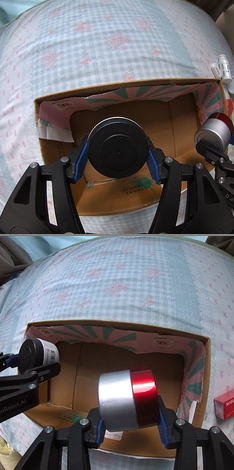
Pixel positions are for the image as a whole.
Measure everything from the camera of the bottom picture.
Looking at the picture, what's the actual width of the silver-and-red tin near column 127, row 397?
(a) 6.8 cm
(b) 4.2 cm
b
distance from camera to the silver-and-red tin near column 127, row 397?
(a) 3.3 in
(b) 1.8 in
a
